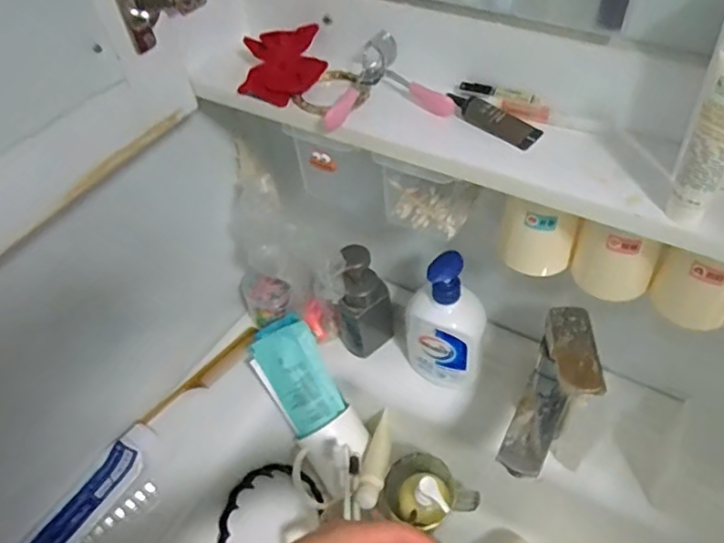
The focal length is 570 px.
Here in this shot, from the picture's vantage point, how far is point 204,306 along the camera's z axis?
2.239 feet

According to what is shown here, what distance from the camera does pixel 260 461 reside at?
0.70 metres

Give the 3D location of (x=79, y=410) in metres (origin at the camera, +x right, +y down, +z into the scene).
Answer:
(-0.283, 0.141, 0.603)

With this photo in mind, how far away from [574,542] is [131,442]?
529mm

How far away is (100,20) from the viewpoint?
1.331ft

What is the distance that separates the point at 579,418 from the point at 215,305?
1.460 feet

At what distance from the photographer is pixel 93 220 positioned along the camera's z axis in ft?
1.63

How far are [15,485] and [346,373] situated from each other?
1.307ft

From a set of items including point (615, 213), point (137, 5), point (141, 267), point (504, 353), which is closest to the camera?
point (615, 213)

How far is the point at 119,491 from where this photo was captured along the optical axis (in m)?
0.64

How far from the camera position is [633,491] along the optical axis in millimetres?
575

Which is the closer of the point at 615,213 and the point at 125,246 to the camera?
the point at 615,213

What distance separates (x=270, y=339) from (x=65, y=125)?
1.150 ft

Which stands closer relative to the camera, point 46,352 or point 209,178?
point 46,352

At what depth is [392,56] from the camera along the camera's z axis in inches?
19.08

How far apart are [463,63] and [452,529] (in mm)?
548

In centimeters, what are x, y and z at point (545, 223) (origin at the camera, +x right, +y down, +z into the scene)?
(14.3, -3.7, 43.4)

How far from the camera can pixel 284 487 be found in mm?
685

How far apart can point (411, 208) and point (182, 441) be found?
40.1cm

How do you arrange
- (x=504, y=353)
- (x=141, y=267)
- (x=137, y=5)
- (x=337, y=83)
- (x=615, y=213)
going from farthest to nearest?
1. (x=504, y=353)
2. (x=141, y=267)
3. (x=337, y=83)
4. (x=137, y=5)
5. (x=615, y=213)

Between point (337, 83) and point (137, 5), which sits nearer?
point (137, 5)

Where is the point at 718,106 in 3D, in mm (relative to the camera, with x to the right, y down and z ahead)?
(195, -90, 297)

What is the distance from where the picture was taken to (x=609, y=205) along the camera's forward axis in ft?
1.19
